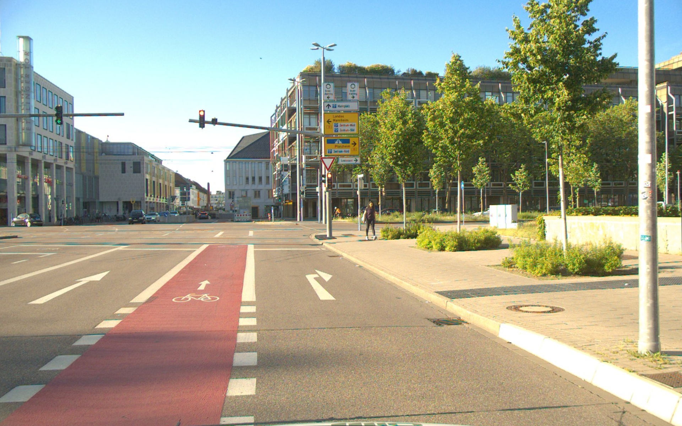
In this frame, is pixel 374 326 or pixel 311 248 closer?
pixel 374 326

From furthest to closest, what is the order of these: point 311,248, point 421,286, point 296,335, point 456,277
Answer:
point 311,248, point 456,277, point 421,286, point 296,335

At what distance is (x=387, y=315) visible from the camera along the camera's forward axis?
846cm

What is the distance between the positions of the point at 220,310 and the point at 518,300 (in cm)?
461

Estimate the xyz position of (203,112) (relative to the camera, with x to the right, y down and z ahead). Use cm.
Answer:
(-701, -454, 2810)

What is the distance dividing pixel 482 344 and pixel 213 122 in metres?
23.7

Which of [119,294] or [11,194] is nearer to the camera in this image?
[119,294]

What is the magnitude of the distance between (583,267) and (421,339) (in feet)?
20.8

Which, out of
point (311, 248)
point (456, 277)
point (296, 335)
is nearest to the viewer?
point (296, 335)

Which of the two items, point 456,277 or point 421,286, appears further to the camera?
point 456,277

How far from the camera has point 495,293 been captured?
9.70m

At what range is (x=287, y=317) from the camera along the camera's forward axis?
8.33 metres

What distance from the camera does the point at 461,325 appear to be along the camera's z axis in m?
7.84

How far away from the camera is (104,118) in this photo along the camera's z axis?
26829 mm

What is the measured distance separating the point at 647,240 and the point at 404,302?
489cm

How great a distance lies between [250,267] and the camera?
15372mm

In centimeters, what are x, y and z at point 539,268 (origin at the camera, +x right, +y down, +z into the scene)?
(409, 119, 1219)

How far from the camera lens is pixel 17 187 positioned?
247ft

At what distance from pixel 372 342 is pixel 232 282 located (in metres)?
6.24

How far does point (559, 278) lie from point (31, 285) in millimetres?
10663

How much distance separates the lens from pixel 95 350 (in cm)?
624

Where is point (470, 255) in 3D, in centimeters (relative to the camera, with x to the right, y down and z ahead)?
(358, 126, 1656)

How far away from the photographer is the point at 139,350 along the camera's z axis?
6353mm
